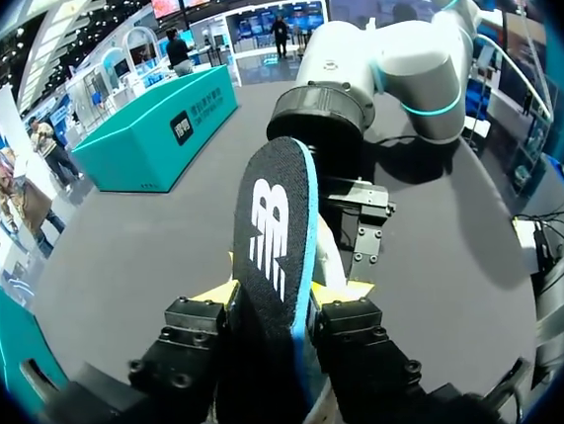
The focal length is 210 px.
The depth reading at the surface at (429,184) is 26.0 cm.
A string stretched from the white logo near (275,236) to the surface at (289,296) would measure 2.9 cm.
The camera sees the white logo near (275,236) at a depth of 9.9 cm.
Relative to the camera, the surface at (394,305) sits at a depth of 16.8 cm.
